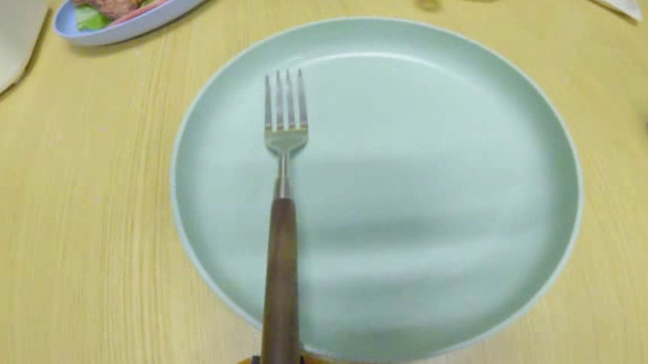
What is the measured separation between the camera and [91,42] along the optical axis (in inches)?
10.42

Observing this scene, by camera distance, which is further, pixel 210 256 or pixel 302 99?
pixel 302 99

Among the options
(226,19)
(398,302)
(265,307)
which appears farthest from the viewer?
(226,19)

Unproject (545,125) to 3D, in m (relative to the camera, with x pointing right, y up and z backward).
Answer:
(0.126, 0.038, -0.178)

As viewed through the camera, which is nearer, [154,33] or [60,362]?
[60,362]

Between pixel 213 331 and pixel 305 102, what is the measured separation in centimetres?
15.3

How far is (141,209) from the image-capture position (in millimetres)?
191

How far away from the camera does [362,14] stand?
273mm

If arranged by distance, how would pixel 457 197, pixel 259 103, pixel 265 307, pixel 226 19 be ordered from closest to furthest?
pixel 265 307 < pixel 457 197 < pixel 259 103 < pixel 226 19

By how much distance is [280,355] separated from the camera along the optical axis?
0.371ft

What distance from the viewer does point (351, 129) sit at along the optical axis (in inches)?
7.96

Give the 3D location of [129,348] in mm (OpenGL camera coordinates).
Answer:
(-98, -97, -149)

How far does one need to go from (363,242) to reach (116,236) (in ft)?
0.450

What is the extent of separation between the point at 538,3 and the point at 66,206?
462 mm

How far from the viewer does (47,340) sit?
14.9 cm

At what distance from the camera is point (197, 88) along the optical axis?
0.237 metres

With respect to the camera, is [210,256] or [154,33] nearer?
[210,256]

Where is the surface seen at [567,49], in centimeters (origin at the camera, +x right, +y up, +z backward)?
(21.6, 13.6, -24.8)

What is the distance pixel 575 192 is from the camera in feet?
0.500

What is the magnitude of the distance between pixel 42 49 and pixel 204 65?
0.251 metres

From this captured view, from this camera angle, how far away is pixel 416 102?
210 millimetres

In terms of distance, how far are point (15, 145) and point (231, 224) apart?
0.760 ft

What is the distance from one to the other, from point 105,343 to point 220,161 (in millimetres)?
131
